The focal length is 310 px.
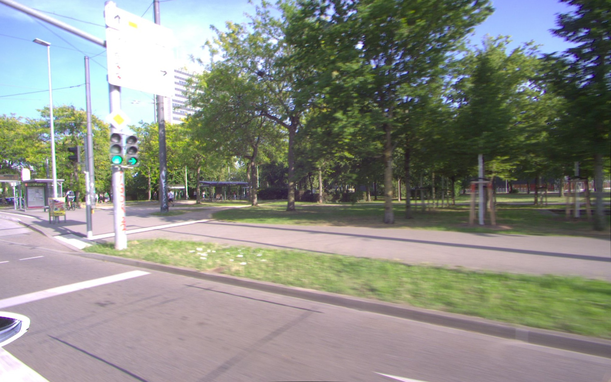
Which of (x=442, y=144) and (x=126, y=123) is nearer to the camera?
(x=126, y=123)

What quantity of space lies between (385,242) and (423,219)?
7.29m

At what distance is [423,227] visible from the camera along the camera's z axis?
10.7 meters

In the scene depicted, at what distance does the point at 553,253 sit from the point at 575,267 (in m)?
1.16

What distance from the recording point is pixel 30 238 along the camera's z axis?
452 inches

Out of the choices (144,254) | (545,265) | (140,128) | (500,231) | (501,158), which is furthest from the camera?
(140,128)

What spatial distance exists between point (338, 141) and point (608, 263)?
27.3 feet

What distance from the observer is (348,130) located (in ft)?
32.5

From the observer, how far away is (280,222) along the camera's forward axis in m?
13.4

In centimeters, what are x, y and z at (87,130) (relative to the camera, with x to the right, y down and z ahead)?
(-2315, -677, 3316)

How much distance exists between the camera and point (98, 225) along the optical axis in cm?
1424

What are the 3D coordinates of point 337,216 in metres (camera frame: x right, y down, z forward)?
(1.60, 0.98, 15.75)

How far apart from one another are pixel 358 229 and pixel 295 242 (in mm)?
2828

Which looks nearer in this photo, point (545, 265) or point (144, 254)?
point (545, 265)

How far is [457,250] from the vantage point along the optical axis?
6.76m

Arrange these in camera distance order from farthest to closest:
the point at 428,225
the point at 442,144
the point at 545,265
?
the point at 442,144, the point at 428,225, the point at 545,265

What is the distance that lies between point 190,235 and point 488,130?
10270 mm

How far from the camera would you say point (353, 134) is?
10969 mm

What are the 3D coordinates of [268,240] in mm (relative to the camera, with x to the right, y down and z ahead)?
(-1056, 1181, 8846)

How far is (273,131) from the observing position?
25560 mm

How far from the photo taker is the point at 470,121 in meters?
10.1

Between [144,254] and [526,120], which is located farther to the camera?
[526,120]

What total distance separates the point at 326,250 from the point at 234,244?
103 inches
